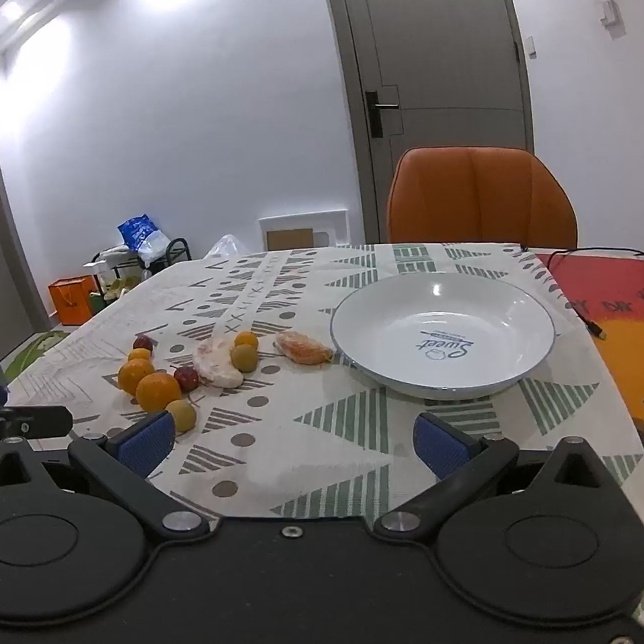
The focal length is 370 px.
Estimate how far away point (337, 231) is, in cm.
180.1
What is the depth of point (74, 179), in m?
2.01
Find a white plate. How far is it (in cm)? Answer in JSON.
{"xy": [438, 336], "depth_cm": 34.5}
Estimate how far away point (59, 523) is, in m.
0.05
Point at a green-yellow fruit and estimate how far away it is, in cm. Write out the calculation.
Location: (182, 413)
Edge pixels: (176, 400), (190, 430)
Size in pixels = sqrt((190 - 176)^2 + (430 - 400)^2) = 33 px
Physical size: about 2.7 cm
Depth = focal length * physical size / size in pixels = 370 * 2.7 / 33 = 30.3 cm
